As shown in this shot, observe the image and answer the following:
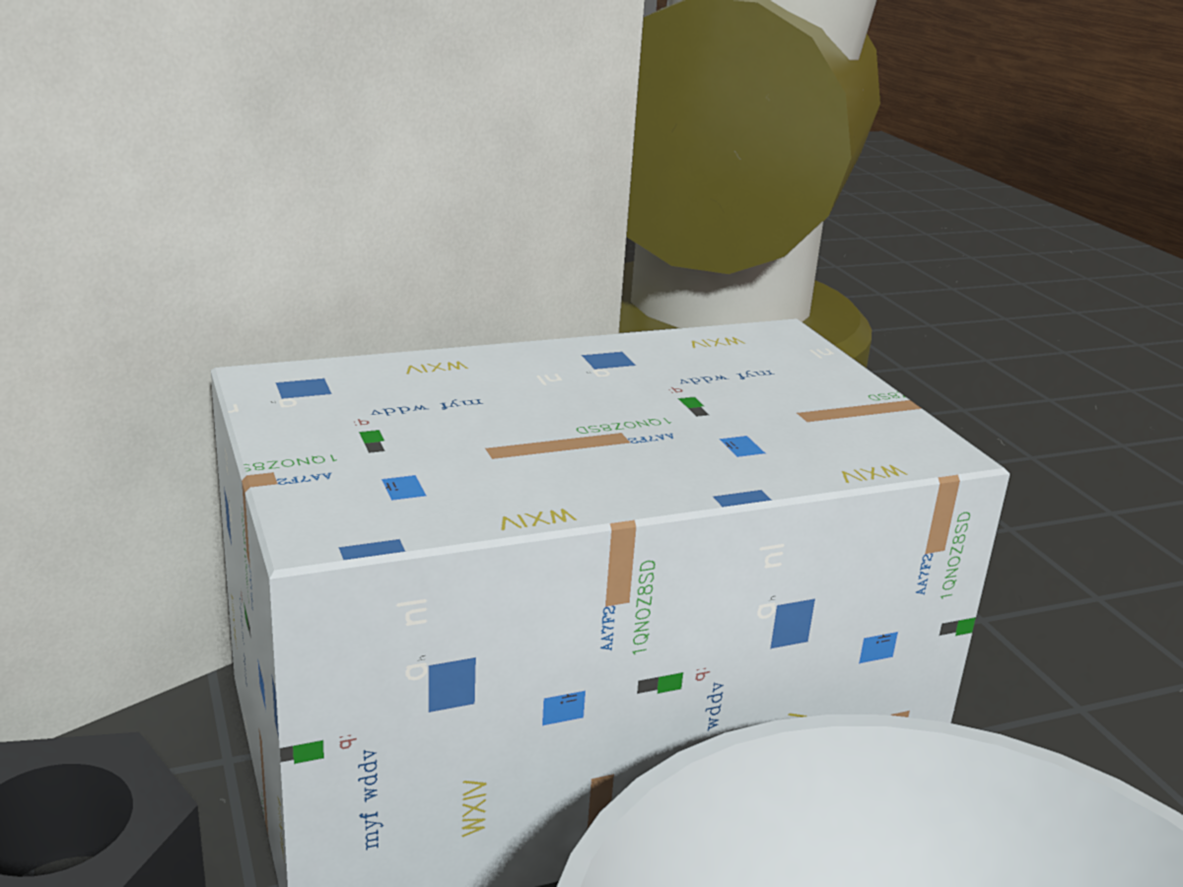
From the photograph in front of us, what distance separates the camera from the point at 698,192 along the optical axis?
0.333 m

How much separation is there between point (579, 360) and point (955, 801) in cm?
10.4

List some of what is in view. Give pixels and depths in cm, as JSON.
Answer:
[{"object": "box", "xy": [571, 579], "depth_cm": 19.0}]

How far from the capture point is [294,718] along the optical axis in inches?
7.19

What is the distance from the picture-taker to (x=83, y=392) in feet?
0.727

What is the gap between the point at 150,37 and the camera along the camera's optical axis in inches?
8.14

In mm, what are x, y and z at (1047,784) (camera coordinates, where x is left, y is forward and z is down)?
(-72, 200, 54)

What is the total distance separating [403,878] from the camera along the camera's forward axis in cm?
20.4

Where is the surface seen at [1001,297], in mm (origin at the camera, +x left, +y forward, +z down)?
(-167, 515, -60)

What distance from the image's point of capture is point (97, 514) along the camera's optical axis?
0.232 m

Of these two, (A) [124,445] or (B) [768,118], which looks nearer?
(A) [124,445]

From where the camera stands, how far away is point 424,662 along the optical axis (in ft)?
0.612

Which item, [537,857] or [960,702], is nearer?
[537,857]

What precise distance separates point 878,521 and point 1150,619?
0.135m

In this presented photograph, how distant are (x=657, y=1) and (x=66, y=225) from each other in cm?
434.1

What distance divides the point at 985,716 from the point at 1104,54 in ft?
9.762

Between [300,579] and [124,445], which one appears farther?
[124,445]

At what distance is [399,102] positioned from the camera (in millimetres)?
245
